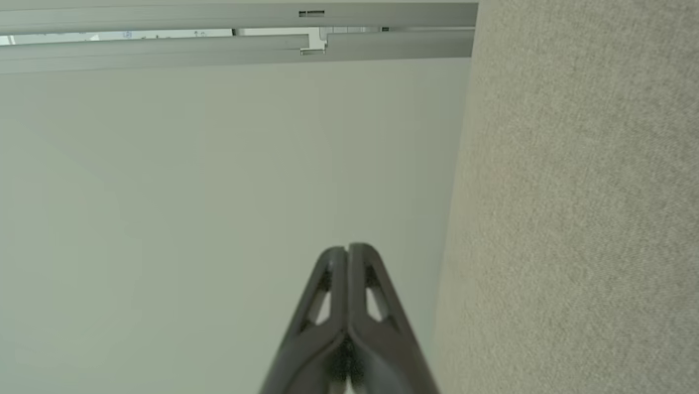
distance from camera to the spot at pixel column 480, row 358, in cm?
about 36.2 centimeters
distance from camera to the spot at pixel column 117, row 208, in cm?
about 77.0 centimeters
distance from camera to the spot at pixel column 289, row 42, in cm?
about 69.1 centimeters
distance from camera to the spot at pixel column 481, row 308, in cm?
about 35.5 centimeters
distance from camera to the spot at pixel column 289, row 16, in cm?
about 67.8 centimeters
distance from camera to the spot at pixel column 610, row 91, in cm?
about 20.6 centimeters
